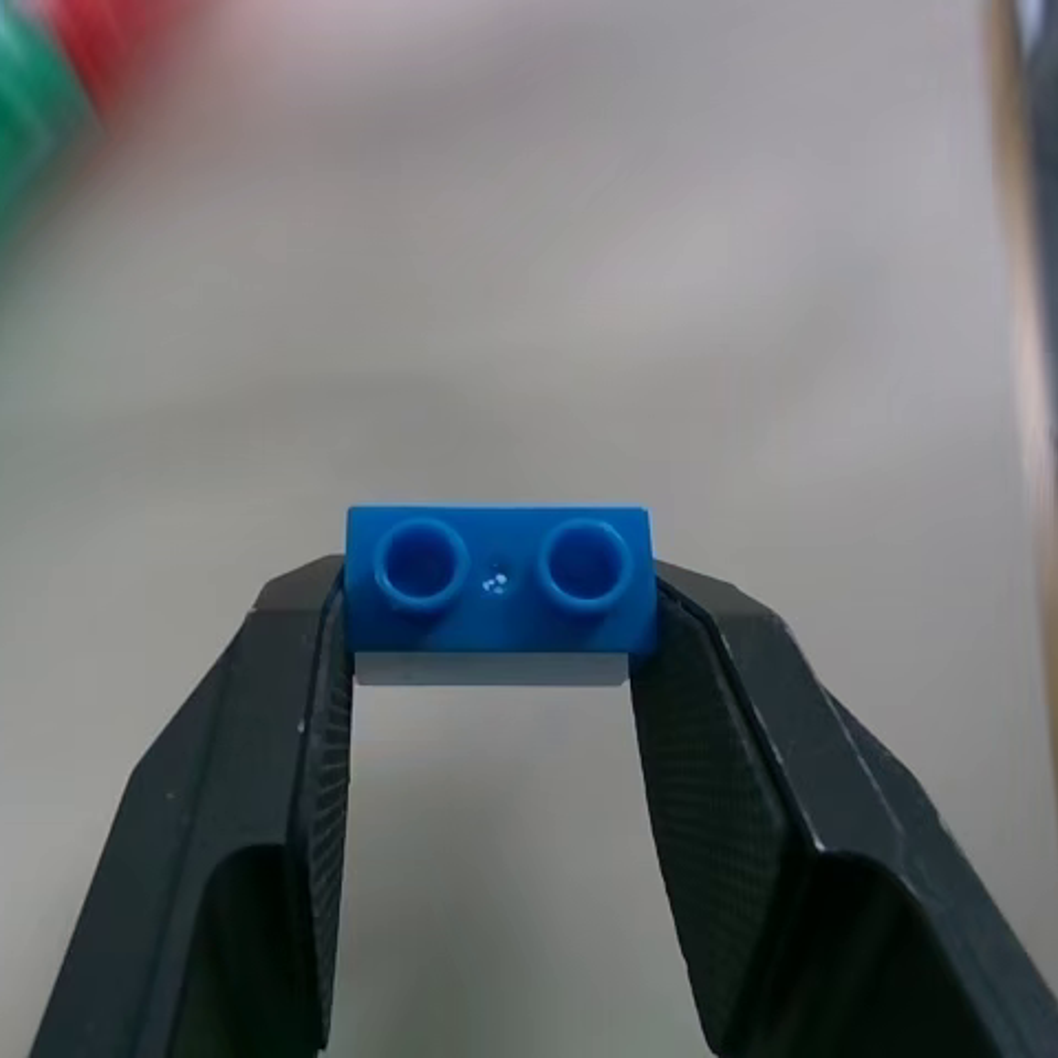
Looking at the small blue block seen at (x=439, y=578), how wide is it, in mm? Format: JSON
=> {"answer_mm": 15}
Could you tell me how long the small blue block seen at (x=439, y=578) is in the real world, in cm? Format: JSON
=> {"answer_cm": 3}
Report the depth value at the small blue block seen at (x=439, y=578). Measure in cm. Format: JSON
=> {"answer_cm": 9}
